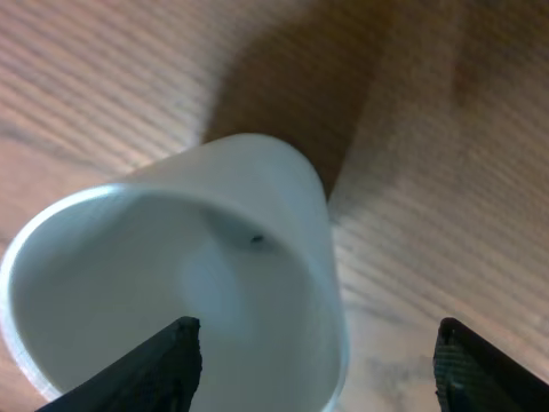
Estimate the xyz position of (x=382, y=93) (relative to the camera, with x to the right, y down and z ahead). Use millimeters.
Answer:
(39, -40, 131)

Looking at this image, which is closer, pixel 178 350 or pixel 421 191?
pixel 178 350

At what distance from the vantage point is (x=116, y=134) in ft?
0.507

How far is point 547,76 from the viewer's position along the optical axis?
11.9 cm

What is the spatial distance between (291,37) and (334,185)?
0.057 metres

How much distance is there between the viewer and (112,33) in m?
0.139

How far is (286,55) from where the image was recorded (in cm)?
13.2

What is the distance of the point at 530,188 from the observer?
0.443 feet

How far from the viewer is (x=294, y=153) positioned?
5.47 inches

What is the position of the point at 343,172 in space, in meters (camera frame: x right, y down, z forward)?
(0.027, -0.013, 0.145)

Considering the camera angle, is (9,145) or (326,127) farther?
(9,145)

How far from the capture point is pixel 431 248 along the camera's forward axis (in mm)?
152

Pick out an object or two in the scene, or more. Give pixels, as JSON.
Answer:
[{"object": "white cup", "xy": [173, 263]}]

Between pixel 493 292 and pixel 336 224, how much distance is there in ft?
0.253

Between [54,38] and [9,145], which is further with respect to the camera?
[9,145]

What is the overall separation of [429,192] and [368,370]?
0.326ft

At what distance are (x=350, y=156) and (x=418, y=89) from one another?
3.4 centimetres

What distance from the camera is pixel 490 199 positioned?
0.139 meters
